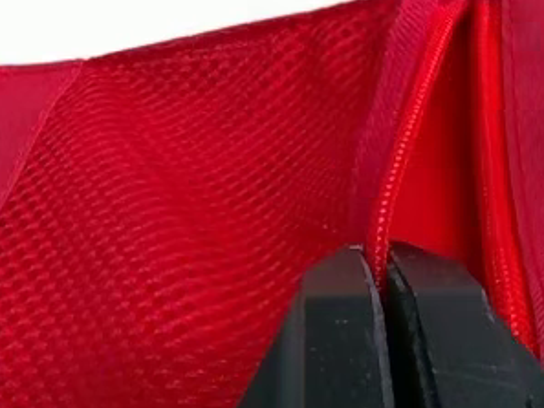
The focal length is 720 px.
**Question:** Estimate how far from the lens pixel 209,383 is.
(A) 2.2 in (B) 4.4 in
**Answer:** (B) 4.4 in

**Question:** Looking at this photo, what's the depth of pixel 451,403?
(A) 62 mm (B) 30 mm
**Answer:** (A) 62 mm

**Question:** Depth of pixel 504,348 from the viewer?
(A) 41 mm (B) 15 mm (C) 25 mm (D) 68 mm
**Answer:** (D) 68 mm

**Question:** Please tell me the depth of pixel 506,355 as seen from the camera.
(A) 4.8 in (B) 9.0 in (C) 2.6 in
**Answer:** (C) 2.6 in

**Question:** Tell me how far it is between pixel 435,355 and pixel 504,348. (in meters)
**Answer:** 0.007 m

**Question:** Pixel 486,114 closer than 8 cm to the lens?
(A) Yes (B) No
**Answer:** (B) No

